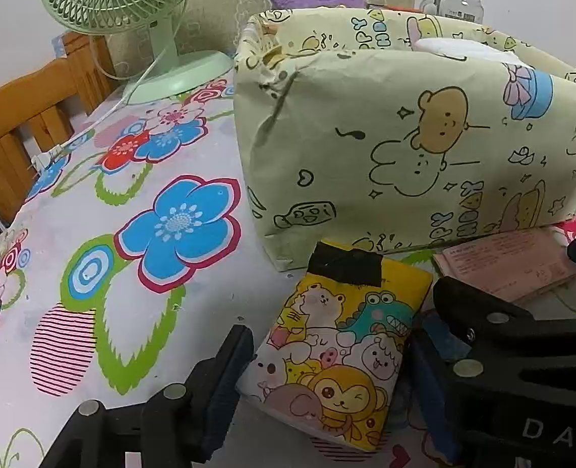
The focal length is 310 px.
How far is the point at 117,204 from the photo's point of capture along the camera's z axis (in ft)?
0.679

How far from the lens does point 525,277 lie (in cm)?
11.9

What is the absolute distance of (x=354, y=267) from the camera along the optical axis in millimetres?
121

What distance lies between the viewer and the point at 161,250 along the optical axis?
0.169m

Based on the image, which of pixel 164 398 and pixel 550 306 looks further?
pixel 550 306

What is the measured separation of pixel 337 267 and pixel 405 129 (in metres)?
0.060

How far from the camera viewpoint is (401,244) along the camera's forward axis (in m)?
0.138

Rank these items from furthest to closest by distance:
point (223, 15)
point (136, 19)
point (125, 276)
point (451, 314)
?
point (223, 15)
point (136, 19)
point (125, 276)
point (451, 314)

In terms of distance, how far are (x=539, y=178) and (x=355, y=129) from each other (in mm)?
103

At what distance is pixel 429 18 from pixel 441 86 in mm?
175

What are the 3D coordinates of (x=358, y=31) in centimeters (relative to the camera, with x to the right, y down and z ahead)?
(4.6, -14.9, 18.7)

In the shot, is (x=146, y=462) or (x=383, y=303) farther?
(x=383, y=303)

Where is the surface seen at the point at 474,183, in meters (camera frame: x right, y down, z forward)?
(0.075, -0.022, 0.109)

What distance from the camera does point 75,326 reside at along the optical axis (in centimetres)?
13.9

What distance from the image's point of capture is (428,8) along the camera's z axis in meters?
0.358

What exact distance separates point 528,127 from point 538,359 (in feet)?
0.287

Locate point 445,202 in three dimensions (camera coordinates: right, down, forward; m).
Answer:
(0.064, -0.014, 0.115)

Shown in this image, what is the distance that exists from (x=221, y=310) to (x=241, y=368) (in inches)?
1.80

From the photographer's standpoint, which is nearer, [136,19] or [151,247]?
[151,247]

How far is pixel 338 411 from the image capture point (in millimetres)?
84

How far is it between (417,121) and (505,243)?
0.320ft

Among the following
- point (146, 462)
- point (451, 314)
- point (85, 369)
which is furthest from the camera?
point (85, 369)

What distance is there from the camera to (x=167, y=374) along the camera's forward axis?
119 millimetres
